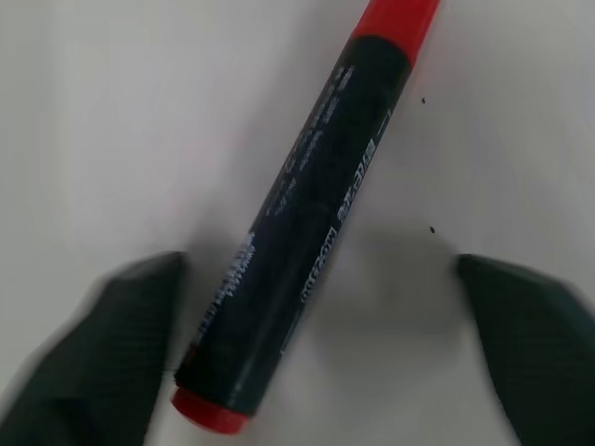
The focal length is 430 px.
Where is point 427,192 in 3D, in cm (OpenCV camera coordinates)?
(3.2, -0.7, 10.6)

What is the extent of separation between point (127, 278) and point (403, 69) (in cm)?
7.8

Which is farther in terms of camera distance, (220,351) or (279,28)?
(279,28)

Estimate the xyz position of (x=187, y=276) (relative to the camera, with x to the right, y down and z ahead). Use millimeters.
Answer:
(-26, 13, 98)

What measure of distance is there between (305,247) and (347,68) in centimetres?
4.4

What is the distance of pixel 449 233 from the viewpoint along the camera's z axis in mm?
103

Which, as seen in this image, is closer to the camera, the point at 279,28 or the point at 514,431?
the point at 514,431

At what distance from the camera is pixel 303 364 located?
9.5 cm

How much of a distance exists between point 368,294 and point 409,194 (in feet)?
0.087

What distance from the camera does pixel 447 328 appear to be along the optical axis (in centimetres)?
9.7

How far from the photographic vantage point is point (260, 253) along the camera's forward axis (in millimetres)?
88

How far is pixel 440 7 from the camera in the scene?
0.388ft

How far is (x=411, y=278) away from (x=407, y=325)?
11mm

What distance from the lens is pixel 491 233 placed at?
0.103 metres

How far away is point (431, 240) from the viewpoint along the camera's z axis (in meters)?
0.103

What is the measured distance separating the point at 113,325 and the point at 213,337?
0.022m

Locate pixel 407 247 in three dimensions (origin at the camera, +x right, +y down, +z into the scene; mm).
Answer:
(26, 6, 103)

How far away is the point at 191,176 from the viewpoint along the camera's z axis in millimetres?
106

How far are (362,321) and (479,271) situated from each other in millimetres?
28

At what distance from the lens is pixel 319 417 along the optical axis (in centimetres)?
9.2
